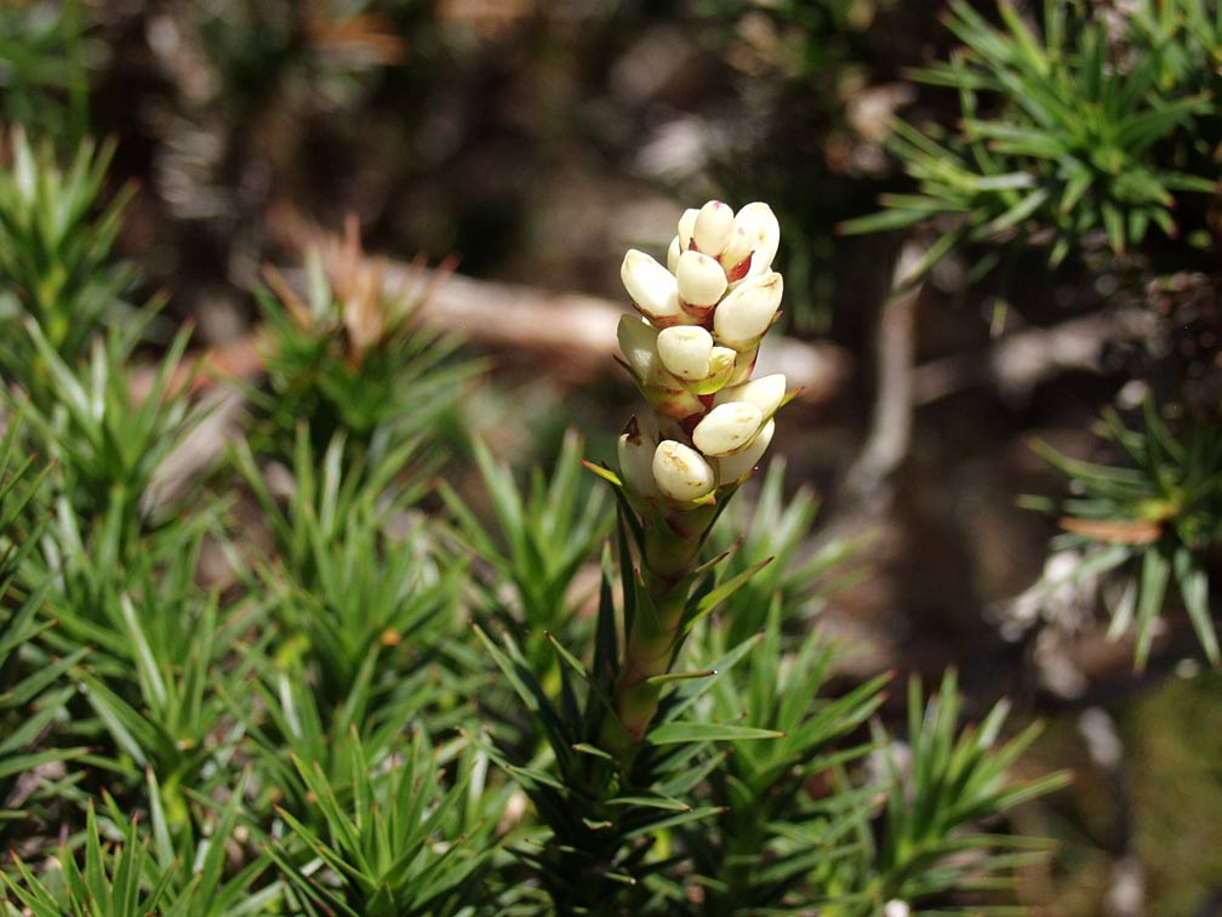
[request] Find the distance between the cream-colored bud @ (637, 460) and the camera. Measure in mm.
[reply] 198
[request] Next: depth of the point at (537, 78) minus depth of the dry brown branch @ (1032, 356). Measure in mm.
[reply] 71
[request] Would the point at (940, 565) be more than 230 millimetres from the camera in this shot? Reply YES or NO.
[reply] YES
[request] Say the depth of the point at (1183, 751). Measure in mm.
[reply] 385
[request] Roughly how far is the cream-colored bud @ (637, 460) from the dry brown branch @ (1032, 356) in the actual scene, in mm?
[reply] 215
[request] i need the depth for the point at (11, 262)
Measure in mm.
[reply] 284
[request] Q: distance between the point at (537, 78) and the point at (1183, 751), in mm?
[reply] 243
